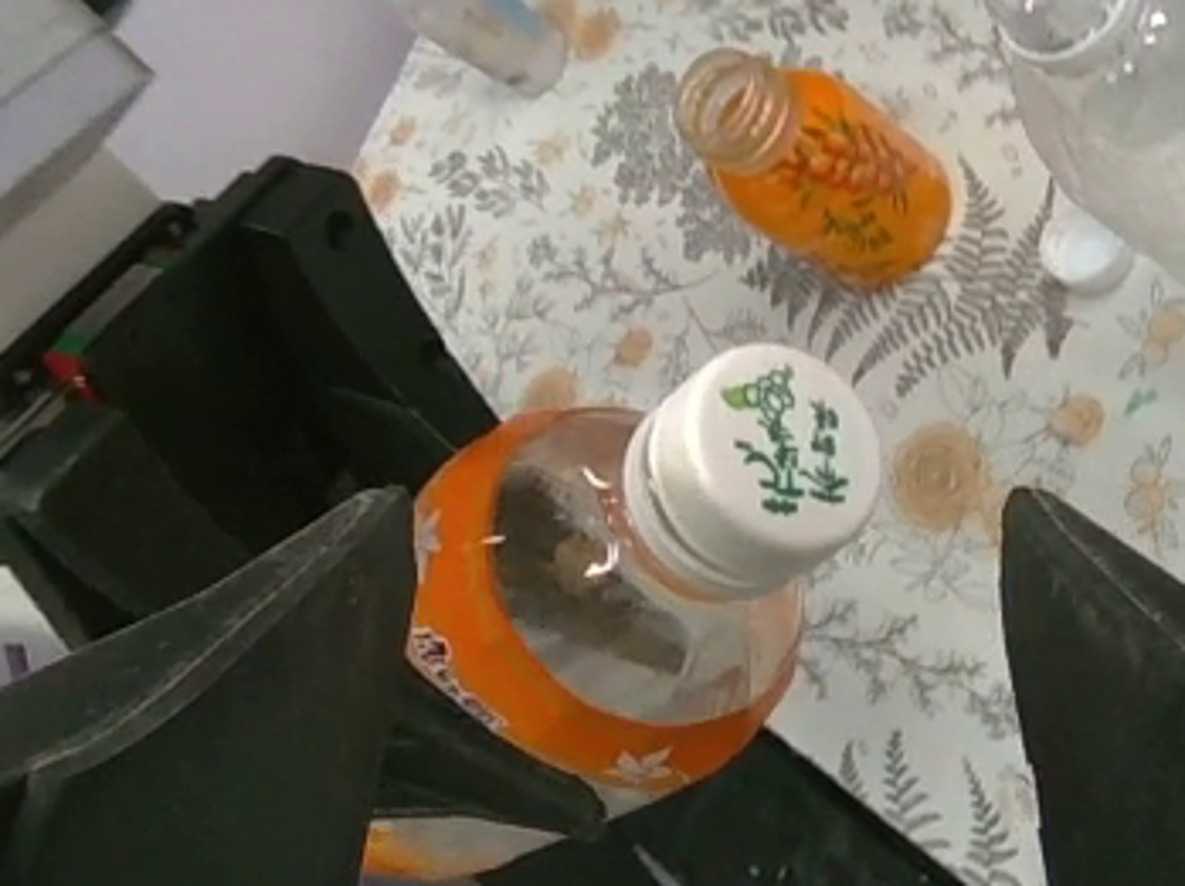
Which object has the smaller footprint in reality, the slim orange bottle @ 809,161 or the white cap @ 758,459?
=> the white cap
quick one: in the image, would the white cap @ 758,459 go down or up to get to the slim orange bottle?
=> up
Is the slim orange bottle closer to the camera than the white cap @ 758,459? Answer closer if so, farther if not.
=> farther
